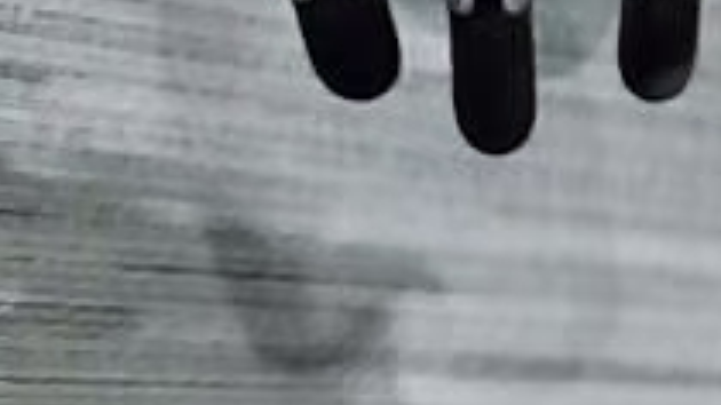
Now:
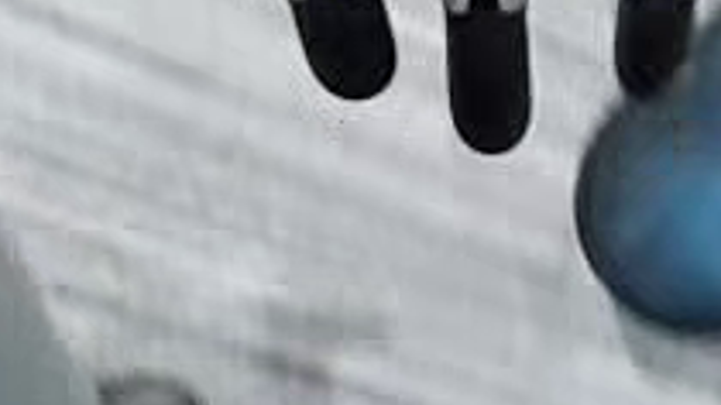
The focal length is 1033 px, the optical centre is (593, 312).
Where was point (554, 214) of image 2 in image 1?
out of view
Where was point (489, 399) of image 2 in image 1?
[109, 42]
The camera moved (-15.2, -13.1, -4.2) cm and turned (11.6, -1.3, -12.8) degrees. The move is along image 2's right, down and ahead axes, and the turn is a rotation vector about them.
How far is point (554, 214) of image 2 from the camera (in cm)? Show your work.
In image 1: out of view, so can't triangulate
Depth by eye ≈ 63.9 cm
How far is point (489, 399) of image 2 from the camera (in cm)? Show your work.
In image 1: (109, 42)
Lens distortion: small
Corrected for the turn = (109, 42) rotated by (-11.6, 1.3, 12.8) degrees = (201, 165)
Disparity in x = 201 - 489 = -288 px
Pixels from centre = 201 - 593 = -392 px
Depth = (focal length * move right - pixels from centre * move ahead) / disparity = (1033 * (-15.2) - (-392) * (-4.2)) / (-288) = (-15701.6 - 1646.4) / (-288) = -17348 / (-288) = 60.2 cm
